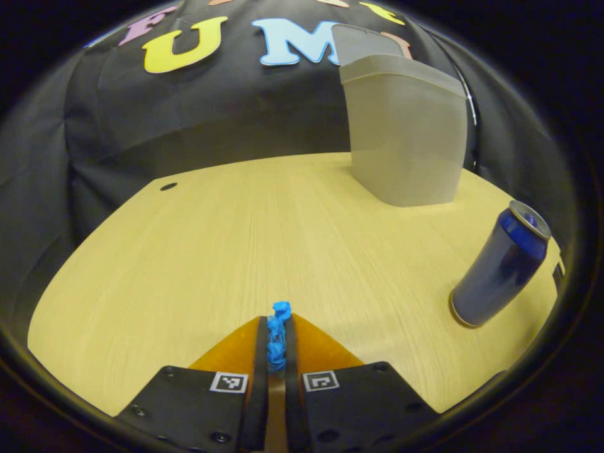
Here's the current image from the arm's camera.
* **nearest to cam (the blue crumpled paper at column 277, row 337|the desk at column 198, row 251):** The blue crumpled paper.
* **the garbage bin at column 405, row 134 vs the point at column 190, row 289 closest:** The point at column 190, row 289.
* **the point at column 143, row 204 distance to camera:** 0.424 metres.
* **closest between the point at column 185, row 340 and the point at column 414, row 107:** The point at column 185, row 340.
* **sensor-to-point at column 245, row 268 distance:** 0.233 metres.
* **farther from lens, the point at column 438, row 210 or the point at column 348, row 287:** The point at column 438, row 210.
